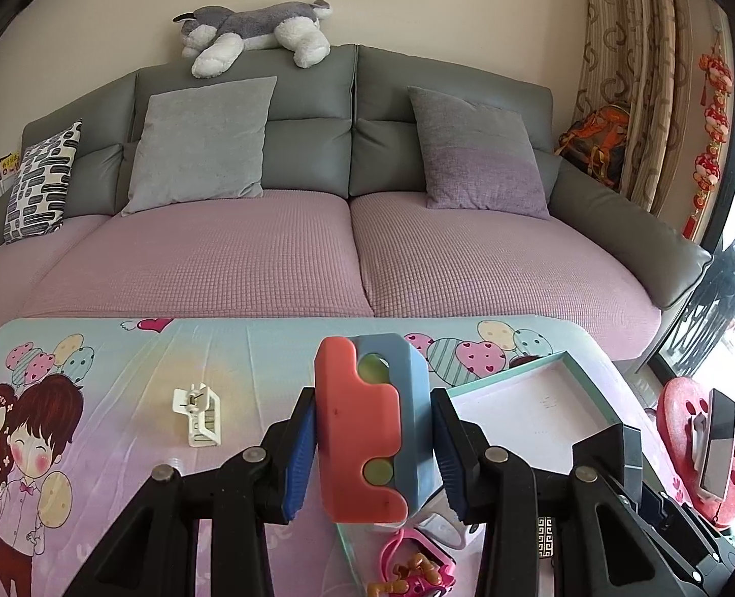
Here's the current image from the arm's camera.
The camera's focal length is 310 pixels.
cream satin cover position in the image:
No cream satin cover in this image
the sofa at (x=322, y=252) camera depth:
53.5 cm
